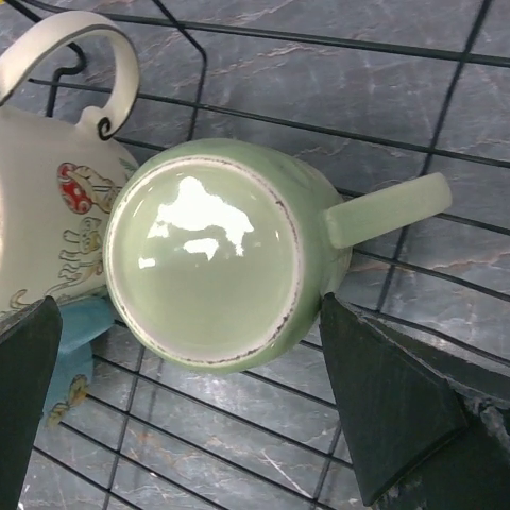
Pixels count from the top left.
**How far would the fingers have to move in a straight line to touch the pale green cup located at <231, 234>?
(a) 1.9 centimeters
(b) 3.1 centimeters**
(b)

